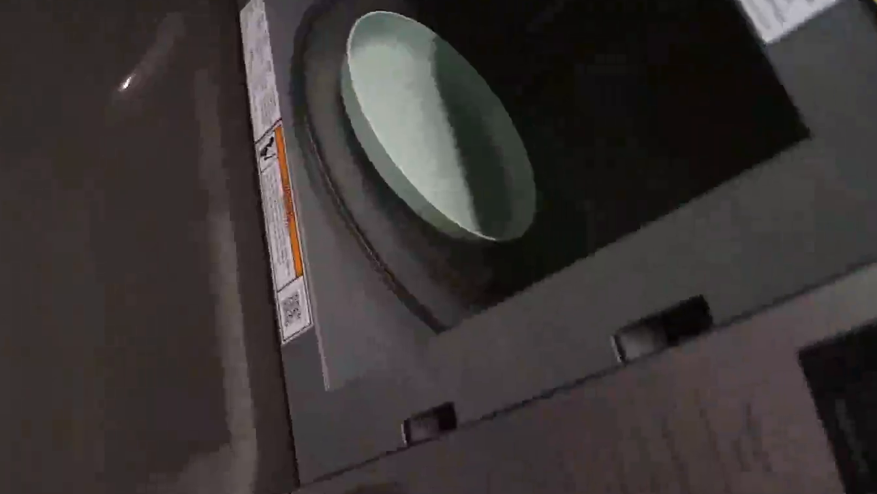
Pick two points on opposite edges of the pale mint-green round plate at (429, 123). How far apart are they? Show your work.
Actual span ≈ 18.0 cm
Edge pixels: (351, 29), (520, 235)
Span in pixels = sqrt((520 - 351)^2 + (235 - 29)^2) = 266 px
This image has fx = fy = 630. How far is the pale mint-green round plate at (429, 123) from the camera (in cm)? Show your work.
Distance from the camera = focal length * actual span / span in pixels = 630 * 18.0 / 266 = 42.6 cm
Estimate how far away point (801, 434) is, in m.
0.130
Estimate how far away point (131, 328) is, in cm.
30.7
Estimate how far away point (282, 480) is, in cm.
32.8
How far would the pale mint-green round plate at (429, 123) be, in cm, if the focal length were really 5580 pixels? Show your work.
Distance from the camera = focal length * actual span / span in pixels = 5580 * 18.0 / 266 = 377.6 cm
